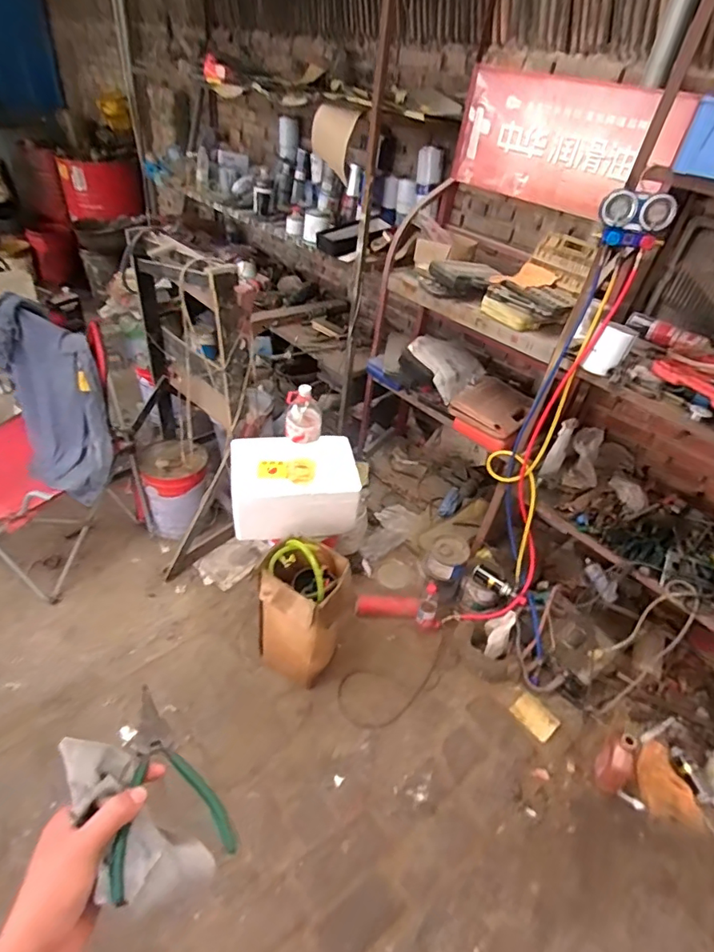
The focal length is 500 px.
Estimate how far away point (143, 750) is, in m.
0.42
